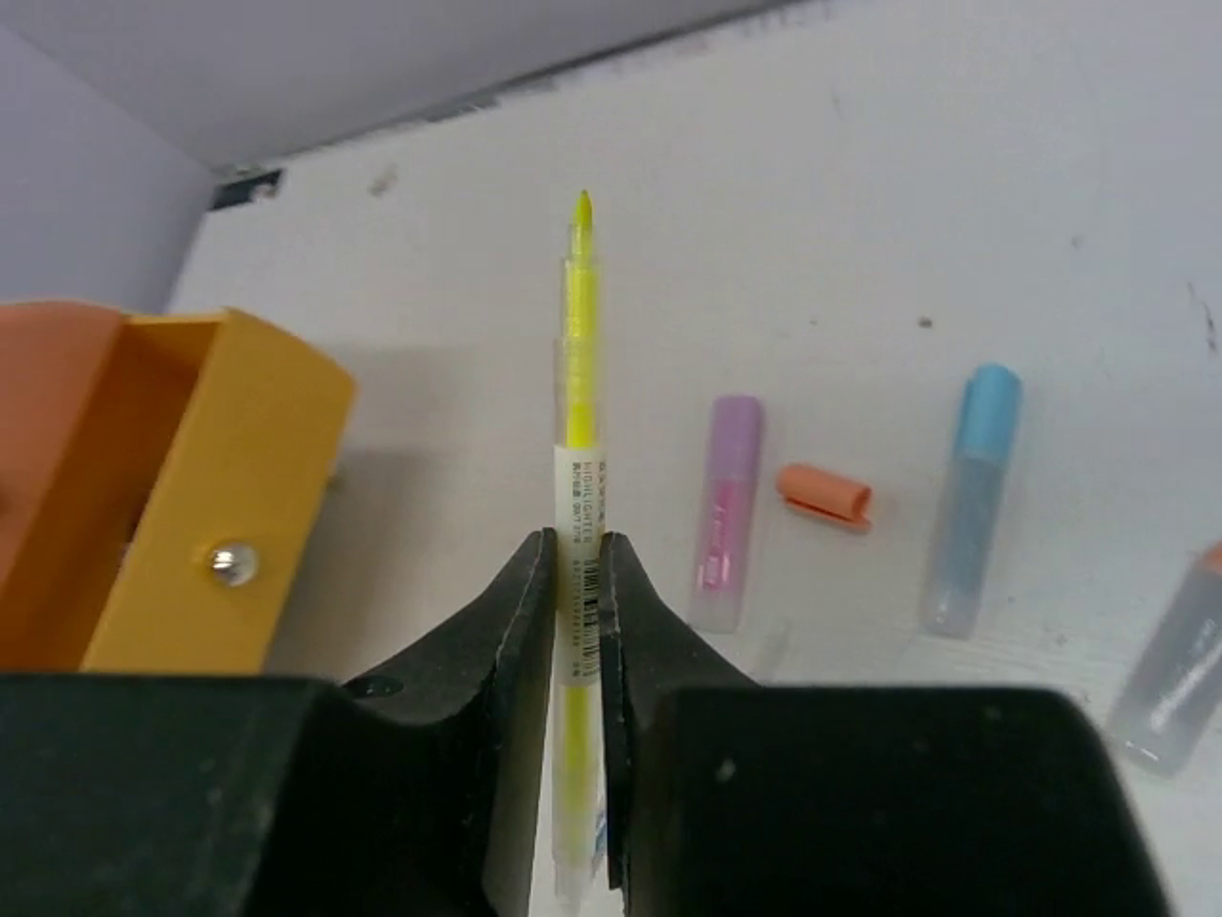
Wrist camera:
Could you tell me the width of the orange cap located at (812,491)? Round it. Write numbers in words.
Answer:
Two centimetres
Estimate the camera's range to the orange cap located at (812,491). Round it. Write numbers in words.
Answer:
Thirty-four centimetres
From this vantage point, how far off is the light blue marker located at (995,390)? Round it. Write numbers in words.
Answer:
Thirty-two centimetres
